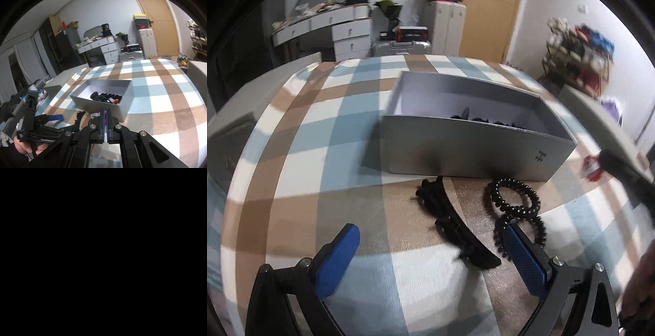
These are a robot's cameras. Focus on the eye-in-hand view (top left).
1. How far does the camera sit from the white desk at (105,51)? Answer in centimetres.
Looks like 160.7 centimetres.
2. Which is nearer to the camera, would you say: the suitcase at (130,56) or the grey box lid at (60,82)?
The grey box lid sits closer.
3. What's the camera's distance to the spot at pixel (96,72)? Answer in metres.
It's roughly 0.554 metres from the lens.
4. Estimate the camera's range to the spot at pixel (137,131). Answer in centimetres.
That's 15.2 centimetres.
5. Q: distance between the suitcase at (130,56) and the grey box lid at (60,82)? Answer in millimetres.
About 1238 millimetres.
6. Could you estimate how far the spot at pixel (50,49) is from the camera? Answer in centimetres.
The depth is 194.5 centimetres.
